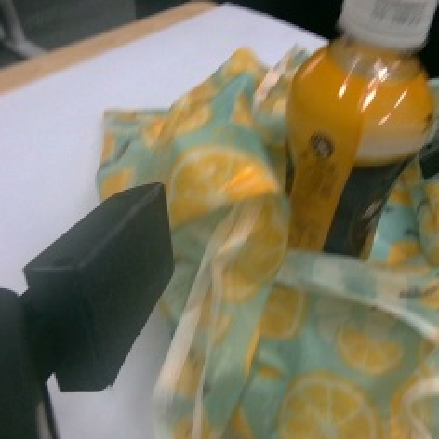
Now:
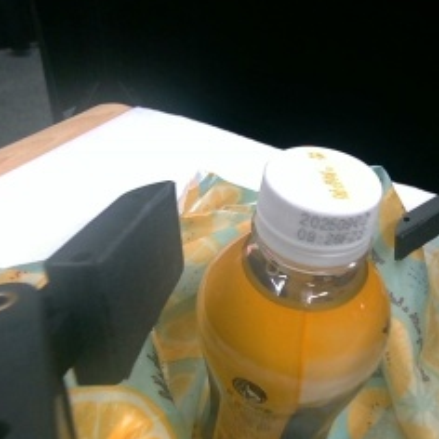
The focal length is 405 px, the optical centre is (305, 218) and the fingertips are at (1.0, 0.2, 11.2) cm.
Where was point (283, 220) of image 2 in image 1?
[364, 0]
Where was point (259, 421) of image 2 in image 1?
[323, 183]
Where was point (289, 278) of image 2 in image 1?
[362, 55]
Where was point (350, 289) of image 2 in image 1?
[406, 75]
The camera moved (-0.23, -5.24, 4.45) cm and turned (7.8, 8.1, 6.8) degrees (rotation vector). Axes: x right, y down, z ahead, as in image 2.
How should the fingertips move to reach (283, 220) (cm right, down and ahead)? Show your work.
Same point in image 1: (364, 0)
Lens distortion: small
Without the rotation = (364, 0) rotated by (-7.8, -8.1, -6.8) degrees = (283, 66)
Disparity in y = 66 - 220 = -154 px
Pixels from centre = 66 - 218 = -152 px
Depth = (focal length * move down - pixels from centre * move ahead) / disparity = (405 * (-5.24) - (-152) * 4.45) / (-154) = (-2122.2 - (-676.4)) / (-154) = -1445.8 / (-154) = 9.4 cm
Right of the camera = (x - centre x) * depth / focal length = (283 - 305) * 9.4 / 405 = -0.5 cm
Down from the camera = (y - centre y) * depth / focal length = (220 - 218) * 9.4 / 405 = 0.0 cm
From the fingertips = (right, down, depth) - fingertips = (-0.5, 0.0, 9.4) - (1.0, 0.2, 11.2) = (-1.5, -0.2, -1.8) cm
Between the fingers? yes
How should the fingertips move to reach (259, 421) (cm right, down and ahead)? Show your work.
Same point in image 1: (323, 183)
Lens distortion: small
Without the rotation = (323, 183) rotated by (-7.8, -8.1, -6.8) degrees = (265, 240)
Disparity in y = 240 - 421 = -181 px
Pixels from centre = 240 - 218 = 22 px
Depth = (focal length * move down - pixels from centre * move ahead) / disparity = (405 * (-5.24) - 22 * 4.45) / (-181) = (-2122.2 - 97.9) / (-181) = -2220.1 / (-181) = 12.3 cm
Right of the camera = (x - centre x) * depth / focal length = (259 - 305) * 12.3 / 405 = -1.4 cm
Down from the camera = (y - centre y) * depth / focal length = (421 - 218) * 12.3 / 405 = 6.2 cm
From the fingertips = (right, down, depth) - fingertips = (-1.4, 6.2, 12.3) - (1.0, 0.2, 11.2) = (-2.4, 6.0, 1.1) cm
Between the fingers? no
